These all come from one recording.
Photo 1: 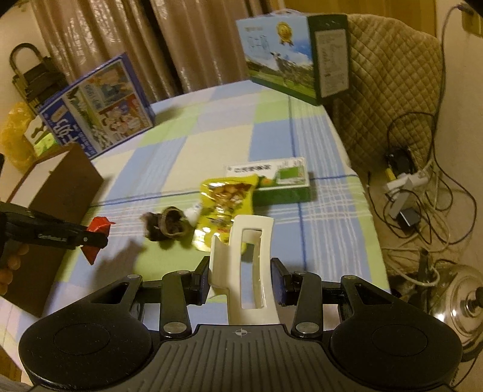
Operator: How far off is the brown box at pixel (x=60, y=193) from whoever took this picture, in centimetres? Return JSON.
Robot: {"estimate_cm": 32.9}
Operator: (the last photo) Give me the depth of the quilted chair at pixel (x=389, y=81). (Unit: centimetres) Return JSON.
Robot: {"estimate_cm": 48.4}
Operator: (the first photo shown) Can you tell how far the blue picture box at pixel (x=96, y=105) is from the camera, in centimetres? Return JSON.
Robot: {"estimate_cm": 44.4}
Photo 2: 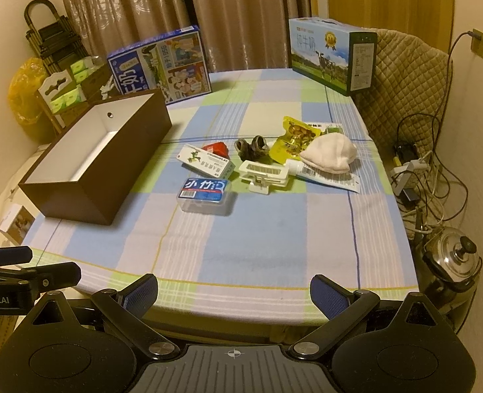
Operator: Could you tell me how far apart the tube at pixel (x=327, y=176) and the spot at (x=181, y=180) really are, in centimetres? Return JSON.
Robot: {"estimate_cm": 27.9}
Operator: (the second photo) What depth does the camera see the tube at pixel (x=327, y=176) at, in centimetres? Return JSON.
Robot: {"estimate_cm": 42.1}
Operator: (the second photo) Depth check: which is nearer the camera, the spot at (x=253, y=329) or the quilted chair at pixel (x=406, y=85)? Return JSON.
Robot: {"estimate": "spot at (x=253, y=329)"}
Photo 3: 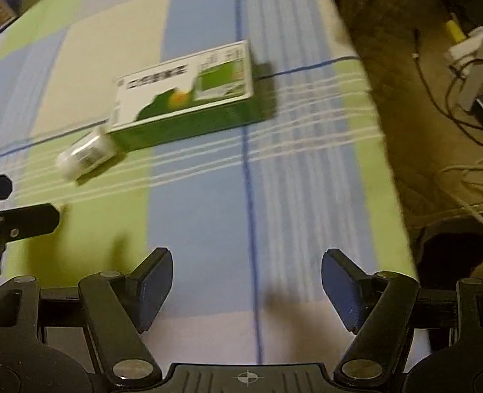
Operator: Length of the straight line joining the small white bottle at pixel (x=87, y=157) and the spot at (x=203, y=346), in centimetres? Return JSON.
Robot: {"estimate_cm": 17.1}
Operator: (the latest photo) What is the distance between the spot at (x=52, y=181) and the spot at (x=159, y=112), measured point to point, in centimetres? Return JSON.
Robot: {"estimate_cm": 13.0}
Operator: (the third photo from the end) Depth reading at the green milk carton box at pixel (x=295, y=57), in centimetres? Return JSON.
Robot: {"estimate_cm": 38.5}
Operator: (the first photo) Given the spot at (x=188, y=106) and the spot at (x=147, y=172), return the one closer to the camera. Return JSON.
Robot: {"estimate": "spot at (x=147, y=172)"}
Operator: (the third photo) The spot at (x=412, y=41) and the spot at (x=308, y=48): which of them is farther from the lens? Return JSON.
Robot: {"estimate": "spot at (x=412, y=41)"}
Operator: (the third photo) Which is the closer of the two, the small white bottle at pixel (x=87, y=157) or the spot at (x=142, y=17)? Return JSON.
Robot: {"estimate": "small white bottle at pixel (x=87, y=157)"}
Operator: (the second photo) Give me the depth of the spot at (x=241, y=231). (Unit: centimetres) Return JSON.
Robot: {"estimate_cm": 37.6}
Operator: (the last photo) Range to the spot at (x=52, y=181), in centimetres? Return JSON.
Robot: {"estimate_cm": 32.0}
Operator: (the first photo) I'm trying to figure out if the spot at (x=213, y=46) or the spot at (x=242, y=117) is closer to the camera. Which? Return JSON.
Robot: {"estimate": "spot at (x=242, y=117)"}
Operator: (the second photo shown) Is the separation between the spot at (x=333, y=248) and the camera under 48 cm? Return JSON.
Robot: {"estimate": true}
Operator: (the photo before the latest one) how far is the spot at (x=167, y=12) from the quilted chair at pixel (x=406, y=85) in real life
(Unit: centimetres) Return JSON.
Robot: {"estimate_cm": 155.3}
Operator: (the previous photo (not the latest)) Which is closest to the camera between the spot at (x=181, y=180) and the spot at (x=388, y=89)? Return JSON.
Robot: {"estimate": "spot at (x=181, y=180)"}
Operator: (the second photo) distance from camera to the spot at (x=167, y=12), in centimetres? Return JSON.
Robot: {"estimate_cm": 131.8}
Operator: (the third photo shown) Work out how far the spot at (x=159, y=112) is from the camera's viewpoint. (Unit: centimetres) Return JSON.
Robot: {"estimate_cm": 27.2}
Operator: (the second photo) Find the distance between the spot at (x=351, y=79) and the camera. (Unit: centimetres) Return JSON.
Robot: {"estimate_cm": 60.5}
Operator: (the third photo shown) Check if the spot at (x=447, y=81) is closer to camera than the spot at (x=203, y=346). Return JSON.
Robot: {"estimate": false}
